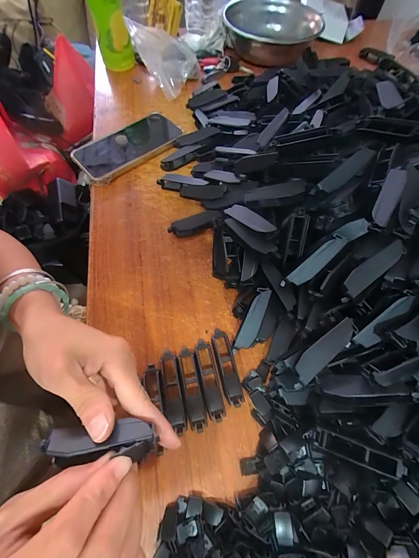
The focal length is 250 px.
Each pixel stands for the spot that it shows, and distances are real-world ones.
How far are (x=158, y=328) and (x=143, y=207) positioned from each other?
17.7 cm

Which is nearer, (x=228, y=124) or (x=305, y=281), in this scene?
(x=305, y=281)

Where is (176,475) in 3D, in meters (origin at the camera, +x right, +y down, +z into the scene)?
(-0.029, 0.172, 0.222)

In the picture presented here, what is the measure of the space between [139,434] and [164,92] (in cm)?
51.9

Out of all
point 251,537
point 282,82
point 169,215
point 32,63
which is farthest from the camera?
point 32,63

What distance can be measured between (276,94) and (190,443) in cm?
49.6

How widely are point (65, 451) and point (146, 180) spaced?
1.111 ft

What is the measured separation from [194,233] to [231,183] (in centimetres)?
8.6

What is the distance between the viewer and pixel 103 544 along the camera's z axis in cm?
11.7

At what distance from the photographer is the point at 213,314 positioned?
29.0 cm

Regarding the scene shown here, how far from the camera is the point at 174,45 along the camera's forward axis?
17.09 inches

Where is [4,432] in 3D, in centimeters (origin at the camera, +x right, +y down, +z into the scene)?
(-23.3, 17.5, 28.9)

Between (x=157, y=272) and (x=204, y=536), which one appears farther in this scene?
(x=157, y=272)

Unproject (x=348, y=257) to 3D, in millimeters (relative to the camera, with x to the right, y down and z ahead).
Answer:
(137, -21, 249)

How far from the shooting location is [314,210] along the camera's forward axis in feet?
0.865

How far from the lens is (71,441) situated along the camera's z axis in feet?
0.516

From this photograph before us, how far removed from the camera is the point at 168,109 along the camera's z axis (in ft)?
1.510

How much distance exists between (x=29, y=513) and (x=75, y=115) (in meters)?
0.908

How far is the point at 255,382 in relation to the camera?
0.827 feet

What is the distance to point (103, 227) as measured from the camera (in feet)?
1.116

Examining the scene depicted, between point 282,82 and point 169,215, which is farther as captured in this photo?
point 282,82

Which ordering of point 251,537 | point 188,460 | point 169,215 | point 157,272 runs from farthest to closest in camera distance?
point 169,215 > point 157,272 > point 188,460 > point 251,537

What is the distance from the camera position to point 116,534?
0.399 feet
